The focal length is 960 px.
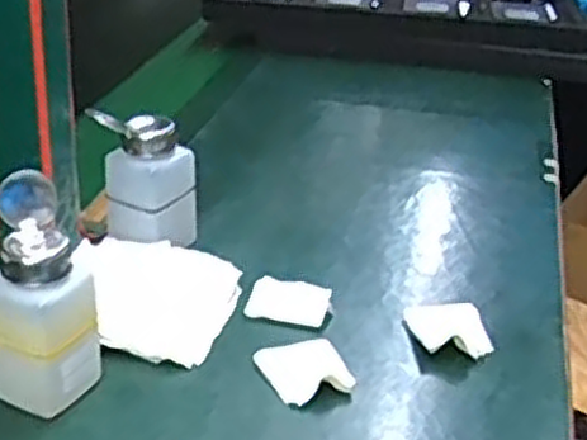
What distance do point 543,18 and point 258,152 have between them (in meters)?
0.481

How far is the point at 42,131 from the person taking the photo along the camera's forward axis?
1.977 feet

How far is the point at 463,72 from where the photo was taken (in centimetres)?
115.1

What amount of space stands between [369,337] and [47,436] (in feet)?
0.725

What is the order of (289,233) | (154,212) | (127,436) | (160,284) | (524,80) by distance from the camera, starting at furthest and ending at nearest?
(524,80), (289,233), (154,212), (160,284), (127,436)

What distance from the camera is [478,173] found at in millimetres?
880

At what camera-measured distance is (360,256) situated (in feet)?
2.420

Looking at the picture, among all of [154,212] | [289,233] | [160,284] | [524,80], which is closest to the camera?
[160,284]

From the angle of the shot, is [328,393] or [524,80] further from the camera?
[524,80]

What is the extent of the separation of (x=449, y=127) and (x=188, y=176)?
38.8 centimetres

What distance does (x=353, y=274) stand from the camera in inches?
28.12

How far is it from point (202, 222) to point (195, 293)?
0.123 m

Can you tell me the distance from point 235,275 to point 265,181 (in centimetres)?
18.4

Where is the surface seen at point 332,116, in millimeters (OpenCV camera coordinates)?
(41, -109, 1012)

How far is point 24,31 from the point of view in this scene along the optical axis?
0.573 m

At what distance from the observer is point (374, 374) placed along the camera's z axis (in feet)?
1.979

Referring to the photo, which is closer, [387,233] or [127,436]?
[127,436]

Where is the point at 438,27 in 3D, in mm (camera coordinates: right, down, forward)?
(173, -232, 1169)

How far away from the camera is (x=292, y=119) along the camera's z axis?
3.294 feet

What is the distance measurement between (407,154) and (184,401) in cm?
42.8

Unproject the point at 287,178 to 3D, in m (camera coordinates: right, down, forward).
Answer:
(-0.006, -0.037, 0.865)

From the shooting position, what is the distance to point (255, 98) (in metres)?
1.051

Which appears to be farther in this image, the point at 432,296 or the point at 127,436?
the point at 432,296
